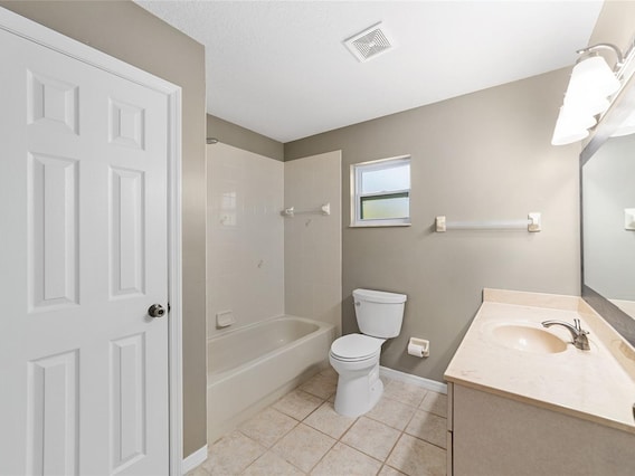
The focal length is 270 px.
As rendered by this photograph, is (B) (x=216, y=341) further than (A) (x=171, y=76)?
Yes

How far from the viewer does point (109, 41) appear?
48.0 inches

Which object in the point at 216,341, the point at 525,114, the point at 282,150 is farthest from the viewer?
the point at 282,150

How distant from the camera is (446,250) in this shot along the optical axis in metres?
2.03

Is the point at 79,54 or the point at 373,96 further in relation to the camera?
the point at 373,96

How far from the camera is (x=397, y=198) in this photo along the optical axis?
2381mm

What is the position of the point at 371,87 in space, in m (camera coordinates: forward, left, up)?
(1.91, -0.40, 1.08)

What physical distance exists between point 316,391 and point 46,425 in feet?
5.22

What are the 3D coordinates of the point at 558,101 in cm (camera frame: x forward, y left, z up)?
(161, -153, 86)

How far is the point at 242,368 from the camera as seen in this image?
1.83 meters

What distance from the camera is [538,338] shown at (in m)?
1.30

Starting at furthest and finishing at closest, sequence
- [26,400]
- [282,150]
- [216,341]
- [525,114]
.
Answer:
[282,150]
[216,341]
[525,114]
[26,400]

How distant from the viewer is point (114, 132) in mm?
1220

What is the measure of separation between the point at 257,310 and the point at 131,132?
1968 millimetres

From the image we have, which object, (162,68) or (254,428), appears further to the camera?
(254,428)

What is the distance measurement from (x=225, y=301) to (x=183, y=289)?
1.13m

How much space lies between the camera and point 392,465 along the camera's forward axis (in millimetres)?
1429

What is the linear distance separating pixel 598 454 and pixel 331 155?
250 centimetres

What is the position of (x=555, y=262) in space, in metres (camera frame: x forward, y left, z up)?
(1.62, -1.51, -0.15)

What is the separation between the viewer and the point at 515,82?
1.75 meters

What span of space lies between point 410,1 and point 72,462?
2.41 metres

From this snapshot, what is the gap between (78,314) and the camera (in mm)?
1130

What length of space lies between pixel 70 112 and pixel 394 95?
1884mm
